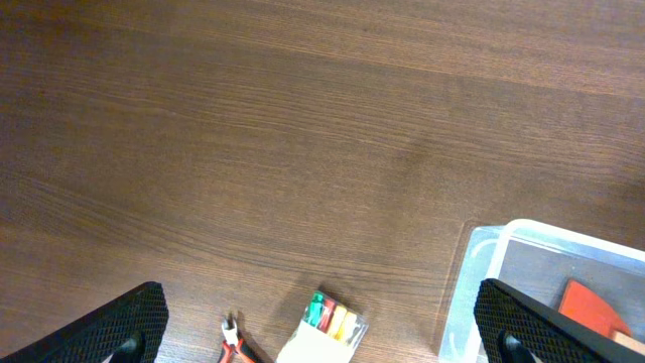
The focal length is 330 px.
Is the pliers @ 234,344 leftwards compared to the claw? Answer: yes
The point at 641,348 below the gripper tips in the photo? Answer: yes
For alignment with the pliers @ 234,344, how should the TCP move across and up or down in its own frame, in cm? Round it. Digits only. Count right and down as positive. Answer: [-10, 26]
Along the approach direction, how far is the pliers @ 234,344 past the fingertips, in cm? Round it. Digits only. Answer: 18
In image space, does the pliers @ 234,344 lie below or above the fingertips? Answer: below
